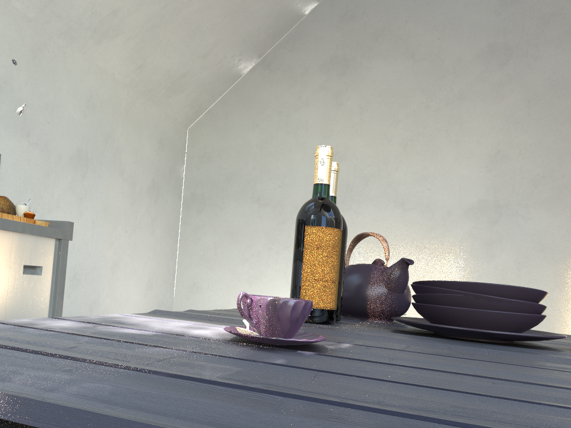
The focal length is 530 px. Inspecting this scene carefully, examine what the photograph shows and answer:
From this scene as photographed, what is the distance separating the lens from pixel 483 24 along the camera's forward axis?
477 cm

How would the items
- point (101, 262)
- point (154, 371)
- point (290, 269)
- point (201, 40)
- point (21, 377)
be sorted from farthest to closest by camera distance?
point (290, 269)
point (201, 40)
point (101, 262)
point (154, 371)
point (21, 377)

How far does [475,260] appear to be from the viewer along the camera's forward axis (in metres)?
4.48

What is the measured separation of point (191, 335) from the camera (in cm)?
59

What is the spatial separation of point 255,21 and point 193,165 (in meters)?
1.45

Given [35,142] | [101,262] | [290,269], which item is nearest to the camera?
[35,142]

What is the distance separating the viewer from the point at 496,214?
450 cm

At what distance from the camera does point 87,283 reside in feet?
12.3

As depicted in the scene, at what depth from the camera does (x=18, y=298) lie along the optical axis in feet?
7.71

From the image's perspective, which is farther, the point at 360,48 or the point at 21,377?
the point at 360,48

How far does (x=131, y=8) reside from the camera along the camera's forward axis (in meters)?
3.67

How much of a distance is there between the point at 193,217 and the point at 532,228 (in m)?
2.94

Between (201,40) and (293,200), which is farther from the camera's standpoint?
(293,200)

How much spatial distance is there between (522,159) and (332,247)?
397 cm

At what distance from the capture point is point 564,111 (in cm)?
450

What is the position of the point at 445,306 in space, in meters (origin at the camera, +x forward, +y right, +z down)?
(0.95, 0.28, 0.16)

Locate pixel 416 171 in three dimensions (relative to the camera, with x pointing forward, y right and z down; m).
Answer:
(4.71, 1.11, -0.35)

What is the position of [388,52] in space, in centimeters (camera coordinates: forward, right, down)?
(494, 90, -141)

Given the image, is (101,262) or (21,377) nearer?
(21,377)

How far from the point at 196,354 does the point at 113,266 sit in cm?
386

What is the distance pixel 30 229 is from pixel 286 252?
279 centimetres

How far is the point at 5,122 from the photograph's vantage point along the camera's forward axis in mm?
2971

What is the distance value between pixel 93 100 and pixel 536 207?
3502 mm
